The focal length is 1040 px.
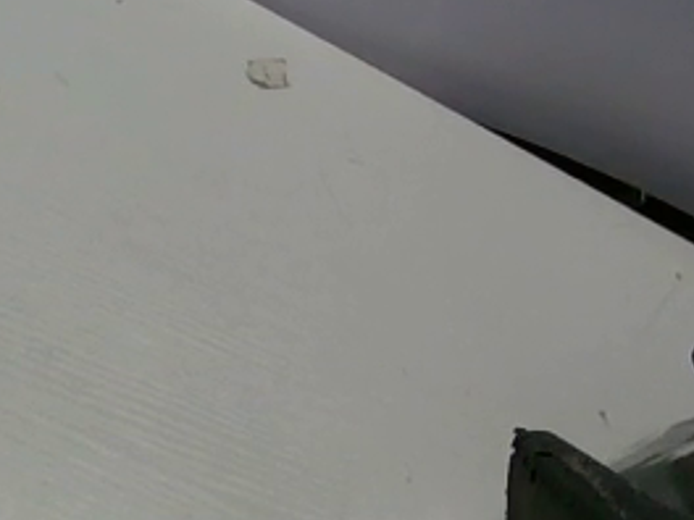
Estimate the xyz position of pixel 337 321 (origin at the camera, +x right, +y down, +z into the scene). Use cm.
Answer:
(-0.5, 3.1, 52.0)

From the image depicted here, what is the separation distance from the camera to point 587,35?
646mm

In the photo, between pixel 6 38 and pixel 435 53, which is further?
pixel 435 53

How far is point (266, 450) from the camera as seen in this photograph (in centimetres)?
45.9

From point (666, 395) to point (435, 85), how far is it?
240 mm

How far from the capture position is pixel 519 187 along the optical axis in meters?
0.644

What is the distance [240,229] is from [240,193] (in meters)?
0.023

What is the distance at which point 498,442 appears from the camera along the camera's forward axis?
527mm

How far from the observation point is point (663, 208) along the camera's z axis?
2.431ft

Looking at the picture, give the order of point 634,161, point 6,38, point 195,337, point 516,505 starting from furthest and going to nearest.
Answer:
1. point 634,161
2. point 6,38
3. point 195,337
4. point 516,505

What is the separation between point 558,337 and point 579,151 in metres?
0.176

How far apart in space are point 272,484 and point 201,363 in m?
0.064

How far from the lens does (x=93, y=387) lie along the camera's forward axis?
43.4 cm

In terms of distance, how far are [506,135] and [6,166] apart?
0.359 meters

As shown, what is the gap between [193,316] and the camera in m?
0.479

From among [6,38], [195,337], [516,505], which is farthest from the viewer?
[6,38]

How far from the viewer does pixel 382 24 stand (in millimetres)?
647

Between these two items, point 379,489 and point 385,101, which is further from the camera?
point 385,101

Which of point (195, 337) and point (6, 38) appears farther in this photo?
point (6, 38)

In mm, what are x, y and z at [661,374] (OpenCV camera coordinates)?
(182, 67, 615)

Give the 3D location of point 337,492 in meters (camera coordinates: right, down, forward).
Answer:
(-0.004, 0.106, 0.465)

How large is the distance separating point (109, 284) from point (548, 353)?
0.250 metres

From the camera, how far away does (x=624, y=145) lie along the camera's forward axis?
70.9 centimetres
